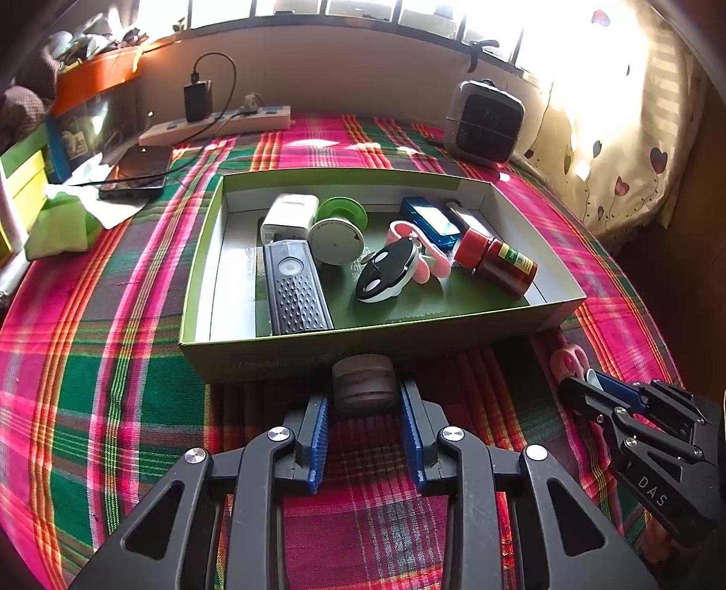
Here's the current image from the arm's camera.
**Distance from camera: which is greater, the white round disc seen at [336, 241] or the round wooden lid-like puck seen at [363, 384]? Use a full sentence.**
When the white round disc seen at [336, 241] and the round wooden lid-like puck seen at [363, 384] are compared by camera distance, the farther is the white round disc.

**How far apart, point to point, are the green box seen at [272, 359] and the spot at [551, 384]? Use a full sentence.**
The green box seen at [272, 359] and the spot at [551, 384] sit about 6.6 inches from each other.

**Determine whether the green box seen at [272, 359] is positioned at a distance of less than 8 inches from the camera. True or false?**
true

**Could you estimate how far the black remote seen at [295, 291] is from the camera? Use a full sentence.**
The camera sees the black remote seen at [295, 291] at a depth of 5.1 inches.

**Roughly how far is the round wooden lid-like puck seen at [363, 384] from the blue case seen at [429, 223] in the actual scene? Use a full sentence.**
In the real scene, the round wooden lid-like puck seen at [363, 384] and the blue case seen at [429, 223] are separated by 5.6 inches, point to point.

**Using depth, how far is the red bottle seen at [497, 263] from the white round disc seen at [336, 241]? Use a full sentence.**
The 3D distance between the red bottle seen at [497, 263] and the white round disc seen at [336, 241] comes to 4.2 inches.

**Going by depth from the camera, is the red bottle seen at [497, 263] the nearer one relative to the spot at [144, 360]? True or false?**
false

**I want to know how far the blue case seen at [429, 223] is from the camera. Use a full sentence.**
The blue case seen at [429, 223] appears at a camera distance of 7.9 inches.

